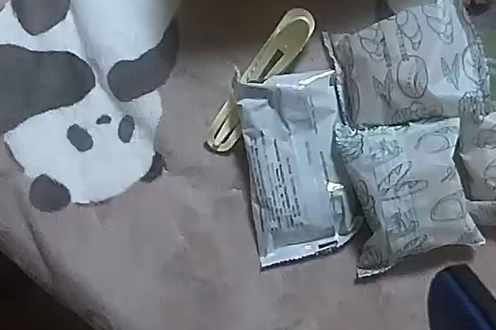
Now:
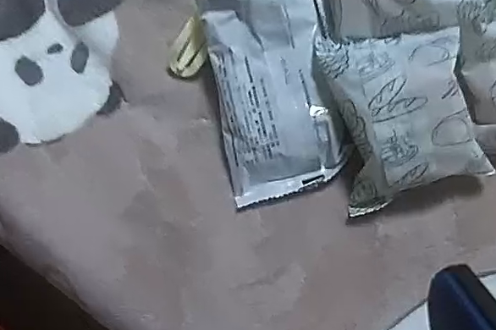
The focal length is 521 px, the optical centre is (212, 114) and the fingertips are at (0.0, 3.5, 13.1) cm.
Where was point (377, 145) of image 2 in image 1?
[384, 219]
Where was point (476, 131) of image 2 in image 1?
[470, 207]
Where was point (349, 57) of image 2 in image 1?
[363, 143]
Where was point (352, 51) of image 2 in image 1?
[366, 137]
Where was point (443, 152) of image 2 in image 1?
[439, 227]
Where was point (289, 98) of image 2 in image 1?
[310, 176]
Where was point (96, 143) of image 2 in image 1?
[139, 206]
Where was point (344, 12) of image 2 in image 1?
[361, 102]
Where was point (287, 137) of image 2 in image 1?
[308, 209]
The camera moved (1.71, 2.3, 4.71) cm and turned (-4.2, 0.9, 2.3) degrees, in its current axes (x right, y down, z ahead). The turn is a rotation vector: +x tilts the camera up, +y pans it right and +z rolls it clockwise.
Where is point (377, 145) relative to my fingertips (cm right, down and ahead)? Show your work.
Match in image 1: (384, 219)
Lens distortion: too large to triangulate
Depth by eye ≈ 27.5 cm
Right of the camera ≈ 9.0 cm
Down from the camera ≈ 1.7 cm
From the fingertips = (right, down, depth) - fingertips = (9.0, 1.7, 27.5) - (0.0, 3.5, 13.1) = (9.0, -1.8, 14.4) cm
Between the fingers? no
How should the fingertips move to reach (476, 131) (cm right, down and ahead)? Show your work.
Match in image 1: (470, 207)
Lens distortion: too large to triangulate
Depth by eye ≈ 28.5 cm
Right of the camera ≈ 15.9 cm
Down from the camera ≈ 1.0 cm
From the fingertips = (right, down, depth) - fingertips = (15.9, 1.0, 28.5) - (0.0, 3.5, 13.1) = (15.9, -2.5, 15.4) cm
Between the fingers? no
